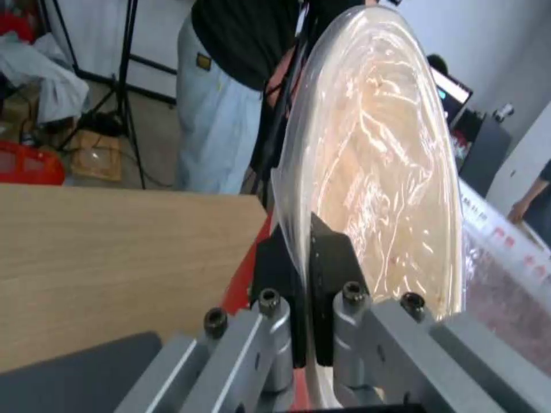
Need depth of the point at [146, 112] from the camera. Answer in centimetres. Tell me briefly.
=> 251.9 cm.
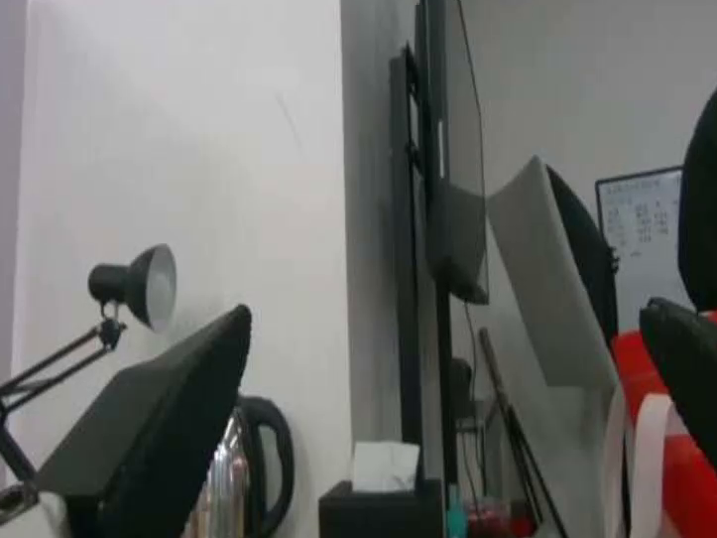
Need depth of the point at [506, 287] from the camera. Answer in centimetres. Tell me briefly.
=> 319.0 cm.
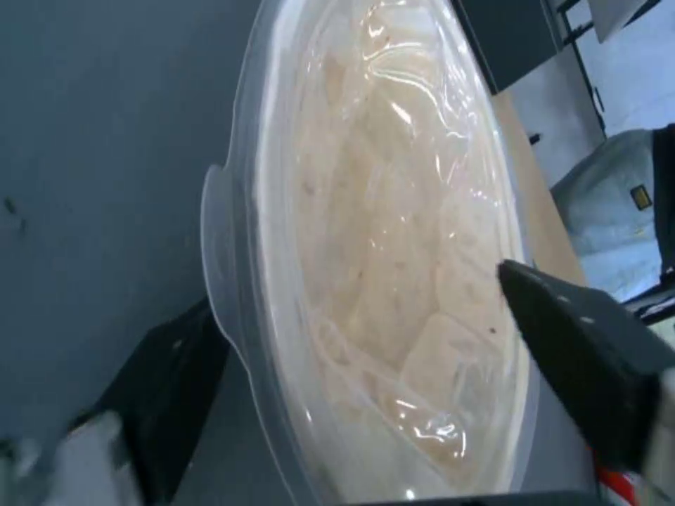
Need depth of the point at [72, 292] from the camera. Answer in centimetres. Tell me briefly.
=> 10.5 cm.
